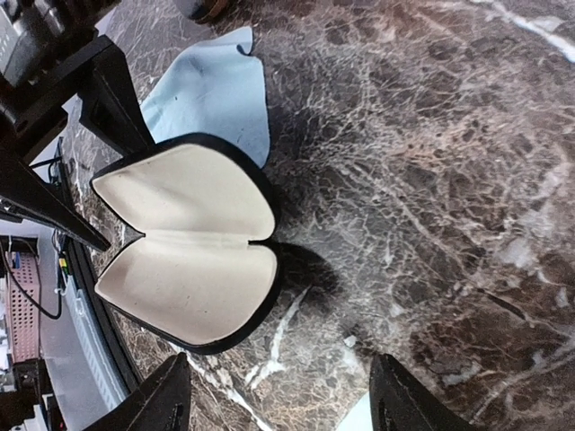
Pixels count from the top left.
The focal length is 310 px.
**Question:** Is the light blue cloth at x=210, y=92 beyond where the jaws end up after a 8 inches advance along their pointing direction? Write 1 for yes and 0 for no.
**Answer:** 0

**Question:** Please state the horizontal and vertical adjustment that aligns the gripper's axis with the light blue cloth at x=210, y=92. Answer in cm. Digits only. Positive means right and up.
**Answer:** -4.8, 7.9

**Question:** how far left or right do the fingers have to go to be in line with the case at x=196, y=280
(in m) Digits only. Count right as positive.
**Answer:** -0.045

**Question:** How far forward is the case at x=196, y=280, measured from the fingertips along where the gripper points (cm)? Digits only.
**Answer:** 6.7

